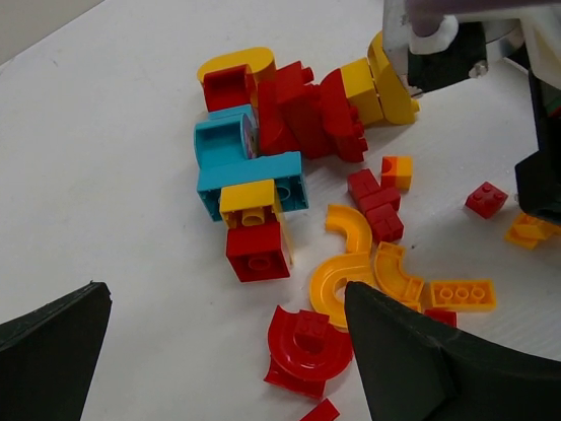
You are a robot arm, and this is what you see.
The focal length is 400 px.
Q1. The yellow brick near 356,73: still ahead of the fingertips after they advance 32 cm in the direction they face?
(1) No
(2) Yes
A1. 1

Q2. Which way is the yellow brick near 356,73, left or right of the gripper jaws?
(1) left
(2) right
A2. 2

